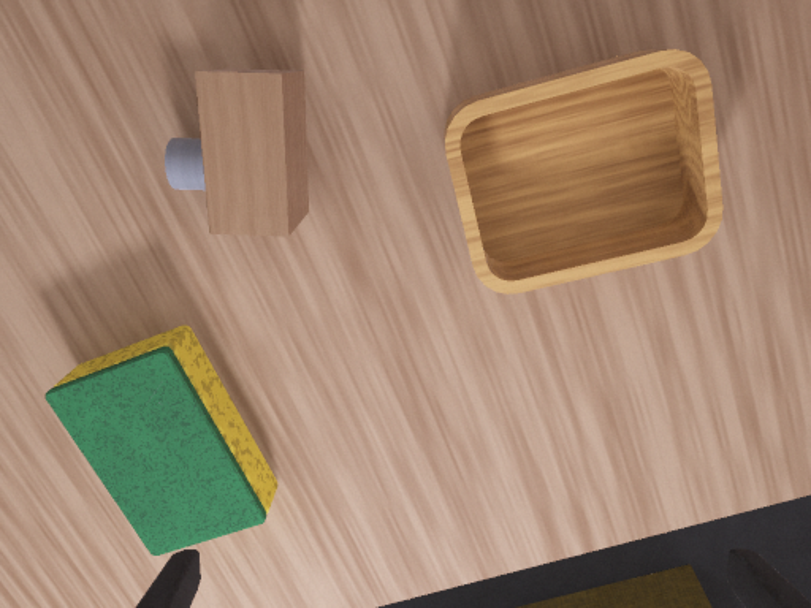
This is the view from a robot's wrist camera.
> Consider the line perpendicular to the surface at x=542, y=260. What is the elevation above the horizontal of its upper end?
Roughly 1 deg.
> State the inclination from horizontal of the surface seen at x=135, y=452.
Roughly 0 deg.
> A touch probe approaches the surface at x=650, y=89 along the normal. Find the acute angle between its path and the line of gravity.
Roughly 0 deg.
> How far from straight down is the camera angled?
Roughly 22 deg.
